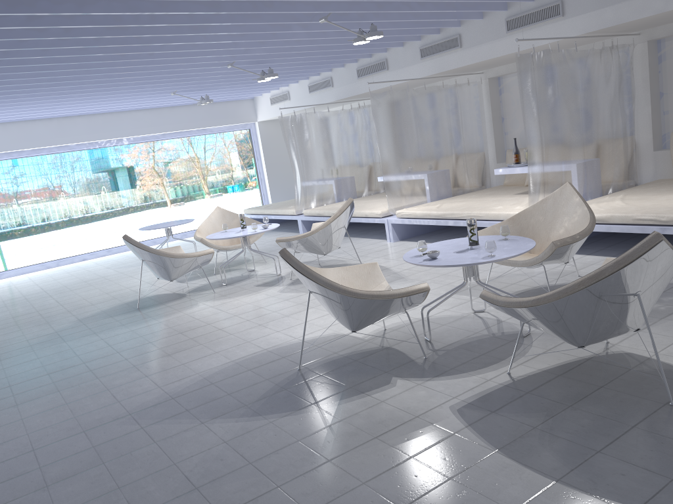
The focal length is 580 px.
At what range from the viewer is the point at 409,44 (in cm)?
773

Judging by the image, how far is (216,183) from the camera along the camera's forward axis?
1318cm

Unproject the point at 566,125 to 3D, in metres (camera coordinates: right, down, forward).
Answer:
(2.23, -1.24, 5.67)

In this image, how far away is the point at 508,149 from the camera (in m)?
8.03

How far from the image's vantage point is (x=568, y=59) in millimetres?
5597

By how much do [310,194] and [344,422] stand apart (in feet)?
22.0

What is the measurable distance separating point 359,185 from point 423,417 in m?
7.28

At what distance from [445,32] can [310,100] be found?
10.9ft

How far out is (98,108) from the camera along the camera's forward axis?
936 centimetres

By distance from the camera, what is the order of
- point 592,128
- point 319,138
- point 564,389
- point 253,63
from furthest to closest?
point 319,138
point 253,63
point 592,128
point 564,389

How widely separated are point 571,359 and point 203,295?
391cm

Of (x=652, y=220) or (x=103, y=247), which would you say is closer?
(x=652, y=220)

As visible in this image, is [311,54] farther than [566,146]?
Yes

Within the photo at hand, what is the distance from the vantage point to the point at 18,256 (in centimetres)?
1107

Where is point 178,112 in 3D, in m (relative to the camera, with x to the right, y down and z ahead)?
(-2.93, -2.59, 10.81)

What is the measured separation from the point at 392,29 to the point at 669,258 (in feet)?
15.5

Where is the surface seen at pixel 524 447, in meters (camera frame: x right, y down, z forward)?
(0.76, 0.79, 2.35)

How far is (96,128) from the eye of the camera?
1003cm

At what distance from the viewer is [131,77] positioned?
7.25 metres

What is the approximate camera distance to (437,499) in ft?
6.92

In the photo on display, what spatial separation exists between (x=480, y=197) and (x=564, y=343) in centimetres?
406

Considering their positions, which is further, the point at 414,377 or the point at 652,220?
the point at 652,220

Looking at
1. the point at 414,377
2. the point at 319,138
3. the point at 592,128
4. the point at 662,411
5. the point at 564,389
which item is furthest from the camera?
the point at 319,138
